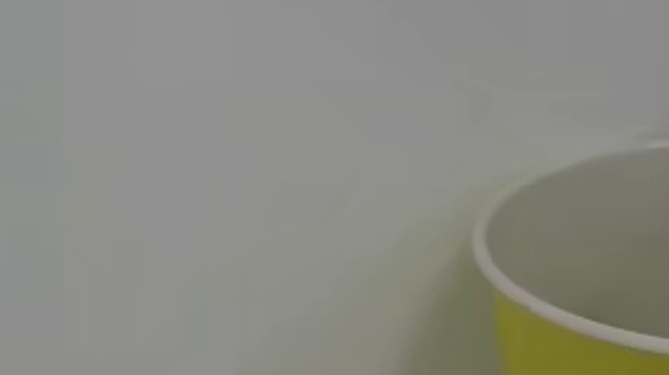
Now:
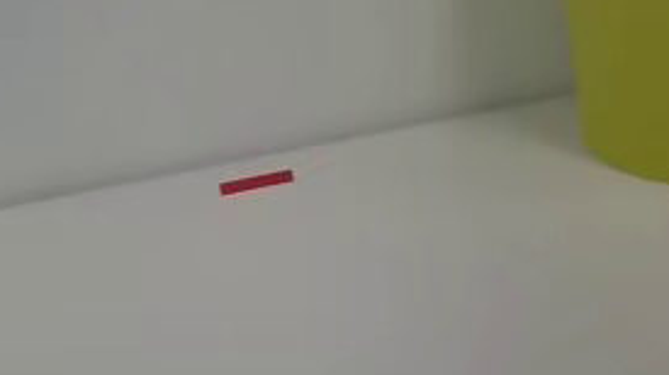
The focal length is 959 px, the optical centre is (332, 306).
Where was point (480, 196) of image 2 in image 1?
out of view
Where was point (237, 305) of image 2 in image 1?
out of view
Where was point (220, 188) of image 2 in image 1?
out of view
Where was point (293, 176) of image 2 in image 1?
out of view
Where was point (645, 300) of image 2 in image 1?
out of view
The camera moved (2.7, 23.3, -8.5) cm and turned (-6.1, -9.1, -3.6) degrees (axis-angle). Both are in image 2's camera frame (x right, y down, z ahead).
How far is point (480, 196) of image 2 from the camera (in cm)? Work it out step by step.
In image 1: out of view, so can't triangulate
Estimated depth ≈ 52.9 cm
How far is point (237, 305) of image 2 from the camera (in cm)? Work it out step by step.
In image 1: out of view, so can't triangulate
Estimated depth ≈ 47.1 cm
